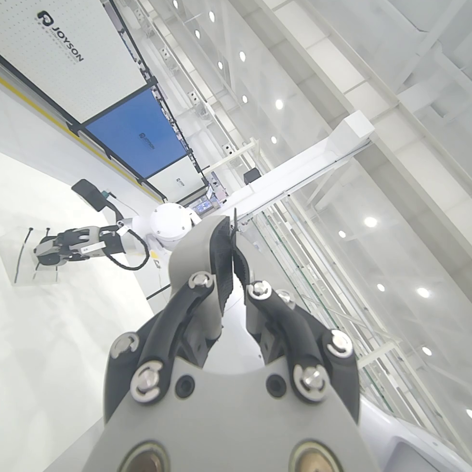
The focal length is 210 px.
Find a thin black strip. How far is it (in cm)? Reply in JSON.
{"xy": [152, 80], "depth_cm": 195.1}
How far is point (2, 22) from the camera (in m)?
1.307
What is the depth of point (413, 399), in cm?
418.0
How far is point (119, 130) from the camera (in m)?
2.102
